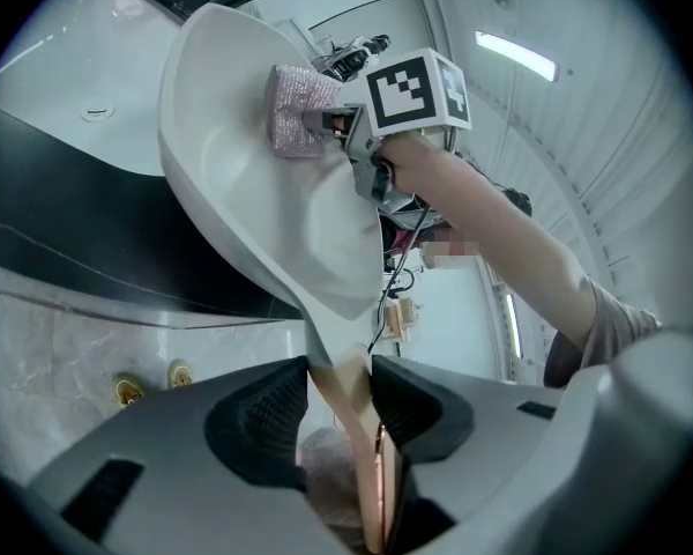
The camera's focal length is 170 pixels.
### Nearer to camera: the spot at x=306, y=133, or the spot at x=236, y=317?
the spot at x=236, y=317

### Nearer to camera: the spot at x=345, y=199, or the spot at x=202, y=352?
the spot at x=345, y=199

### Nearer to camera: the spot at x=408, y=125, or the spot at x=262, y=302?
the spot at x=408, y=125

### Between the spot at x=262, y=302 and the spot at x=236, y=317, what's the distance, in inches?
1.2 inches

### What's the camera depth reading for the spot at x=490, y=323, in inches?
121.1 inches

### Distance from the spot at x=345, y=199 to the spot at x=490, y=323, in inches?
169.1 inches

